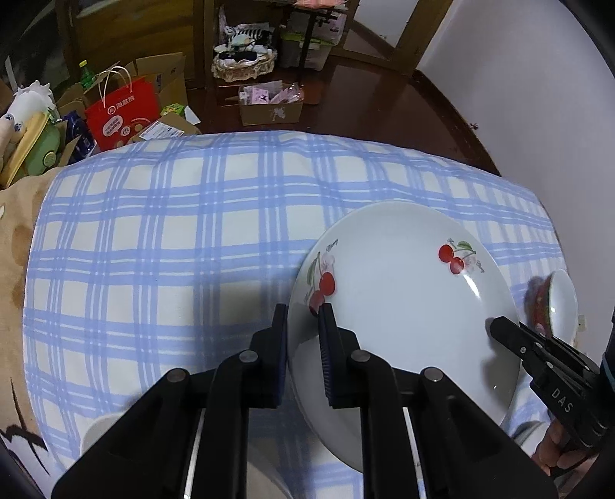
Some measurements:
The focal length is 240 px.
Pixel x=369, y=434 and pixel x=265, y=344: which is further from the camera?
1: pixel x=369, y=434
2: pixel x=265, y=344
2
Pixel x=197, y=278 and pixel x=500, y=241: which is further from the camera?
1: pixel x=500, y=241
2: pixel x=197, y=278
1
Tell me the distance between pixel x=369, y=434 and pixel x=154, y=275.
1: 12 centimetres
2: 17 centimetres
2
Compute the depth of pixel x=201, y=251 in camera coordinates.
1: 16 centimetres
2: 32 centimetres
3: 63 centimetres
1
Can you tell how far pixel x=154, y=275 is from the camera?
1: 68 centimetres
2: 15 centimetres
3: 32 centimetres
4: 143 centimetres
2
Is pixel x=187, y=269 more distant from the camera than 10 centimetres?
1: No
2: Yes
2
